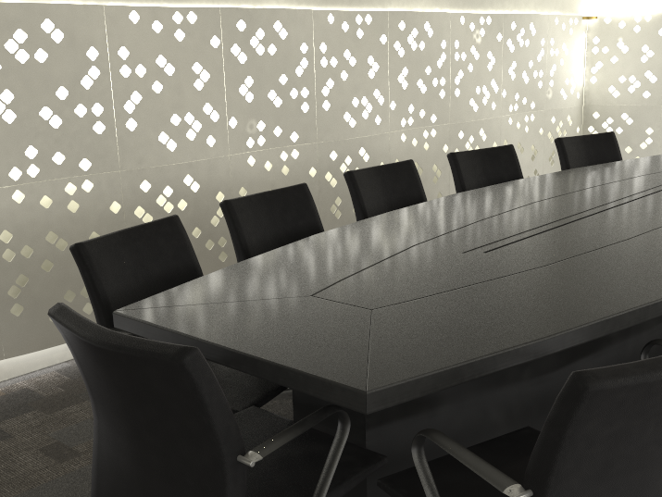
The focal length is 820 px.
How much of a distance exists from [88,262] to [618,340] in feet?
4.69

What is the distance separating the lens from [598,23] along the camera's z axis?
6197 mm

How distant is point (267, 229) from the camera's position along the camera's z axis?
2.72m

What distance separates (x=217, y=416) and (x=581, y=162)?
327cm

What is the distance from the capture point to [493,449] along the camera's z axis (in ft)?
5.52

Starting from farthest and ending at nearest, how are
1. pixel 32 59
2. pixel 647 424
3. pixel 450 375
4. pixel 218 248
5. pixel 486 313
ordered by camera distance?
pixel 218 248
pixel 32 59
pixel 486 313
pixel 450 375
pixel 647 424

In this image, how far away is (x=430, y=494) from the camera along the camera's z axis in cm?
140

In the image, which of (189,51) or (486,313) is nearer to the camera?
(486,313)

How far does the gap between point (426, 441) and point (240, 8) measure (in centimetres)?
250

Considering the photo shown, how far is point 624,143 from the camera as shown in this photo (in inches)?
245

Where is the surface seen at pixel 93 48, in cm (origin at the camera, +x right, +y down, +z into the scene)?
(-95, -80, 330)

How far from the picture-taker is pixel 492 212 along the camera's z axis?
278cm

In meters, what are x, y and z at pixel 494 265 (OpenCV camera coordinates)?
(0.42, 0.04, 2.09)

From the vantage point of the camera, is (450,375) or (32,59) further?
(32,59)

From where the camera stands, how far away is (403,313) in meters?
1.72

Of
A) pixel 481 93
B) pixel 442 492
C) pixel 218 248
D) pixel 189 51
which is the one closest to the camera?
pixel 442 492

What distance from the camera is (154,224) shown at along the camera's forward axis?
7.56ft

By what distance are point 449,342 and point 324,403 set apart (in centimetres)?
41

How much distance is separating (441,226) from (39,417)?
5.04 ft

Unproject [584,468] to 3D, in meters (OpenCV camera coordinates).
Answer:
(0.37, 0.32, 1.20)

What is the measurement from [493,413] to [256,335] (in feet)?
2.24

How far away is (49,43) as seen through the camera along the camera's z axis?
308cm

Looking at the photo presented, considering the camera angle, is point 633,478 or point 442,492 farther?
point 442,492
